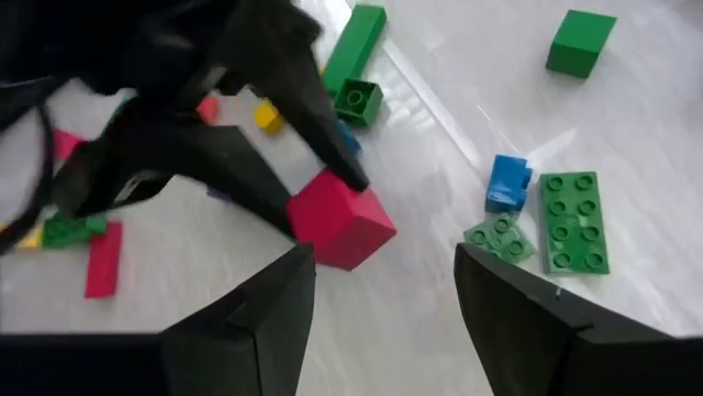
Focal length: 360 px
If the camera's near clipping plane were pushed steadily outward, which of the green long block near (359, 36) or the red cube near (341, 221) would get clipped first?
Answer: the red cube
Tallying items from right to left across the image, does the small blue block near (511, 175) get tallied before the red cube near (341, 221)?
Answer: yes
Suppose you skip the green long block near (359, 36) except when it is farther from the camera than the red cube near (341, 221). Do you skip the green long block near (359, 36)?
Answer: no
Picture this frame reflected across its vertical center line. On which side of the red cube near (341, 221), left or right, does the small blue block near (511, 175) land?
Answer: left
